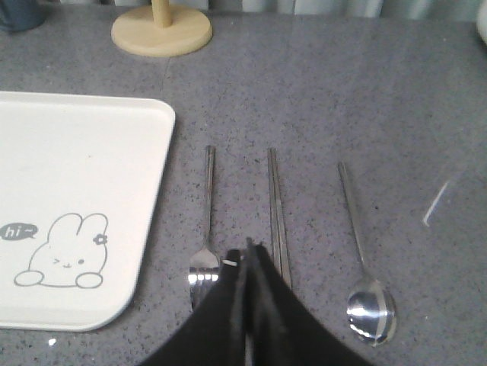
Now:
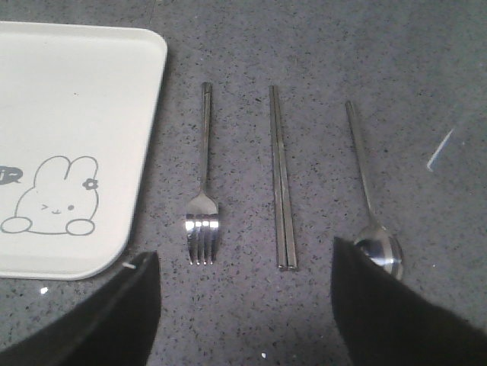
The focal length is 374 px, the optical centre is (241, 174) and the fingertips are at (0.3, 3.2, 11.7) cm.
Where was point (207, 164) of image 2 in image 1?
[210, 220]
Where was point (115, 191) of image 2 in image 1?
[123, 246]
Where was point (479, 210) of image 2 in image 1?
[467, 264]
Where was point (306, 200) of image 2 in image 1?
[303, 254]
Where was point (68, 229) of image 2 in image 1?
[77, 282]
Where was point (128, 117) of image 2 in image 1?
[137, 177]
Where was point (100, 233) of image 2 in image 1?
[108, 286]
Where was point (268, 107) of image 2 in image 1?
[267, 168]
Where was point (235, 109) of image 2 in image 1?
[236, 169]
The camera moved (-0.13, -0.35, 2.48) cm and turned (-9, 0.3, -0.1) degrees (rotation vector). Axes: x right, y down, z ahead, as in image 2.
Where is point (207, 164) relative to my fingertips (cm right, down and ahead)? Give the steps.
Match in image 1: (210, 220)
Lens distortion: small
With the camera's turn undone = (210, 220) rotated by (9, -0.3, 0.1) degrees = (208, 161)
Parallax in y = 161 - 164 = -3 px, too small to triangulate
Depth ≈ 31.6 cm
Right of the camera = (x - centre x) · depth / focal length = (207 - 241) · 31.6 / 374 = -2.9 cm
Down from the camera = (y - centre y) · depth / focal length = (164 - 174) · 31.6 / 374 = -0.8 cm
Offset = (right, down, depth) - fingertips = (-2.9, -0.8, 31.6) - (0.3, 3.2, 11.7) = (-3.2, -4.0, 19.9) cm
Between the fingers? no
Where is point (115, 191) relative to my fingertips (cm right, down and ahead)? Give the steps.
Match in image 1: (123, 246)
Lens distortion: small
With the camera's turn undone = (123, 246) rotated by (9, -0.3, 0.1) degrees = (123, 186)
Parallax in x = 123 - 115 = 8 px, too small to triangulate
Depth ≈ 29.5 cm
Right of the camera = (x - centre x) · depth / focal length = (115 - 241) · 29.5 / 374 = -9.9 cm
Down from the camera = (y - centre y) · depth / focal length = (191 - 174) · 29.5 / 374 = 1.3 cm
Offset = (right, down, depth) - fingertips = (-9.9, 1.3, 29.5) - (0.3, 3.2, 11.7) = (-10.2, -1.9, 17.8) cm
Between the fingers? no
